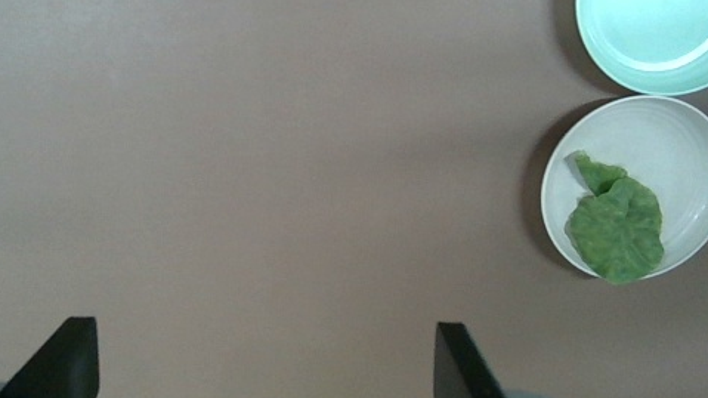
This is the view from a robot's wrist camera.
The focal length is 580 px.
Measure the width of the wrinkled green lettuce leaf at x=615, y=224 from the image. (Unit: m) Round it. Answer in a sentence. The real-world width of the wrinkled green lettuce leaf at x=615, y=224 is close to 0.10 m.
How far back from the lens is the wrinkled green lettuce leaf at x=615, y=224? (Unit: m) Round it. Answer in a sentence. The z-distance from the camera to the wrinkled green lettuce leaf at x=615, y=224 is 0.59 m.
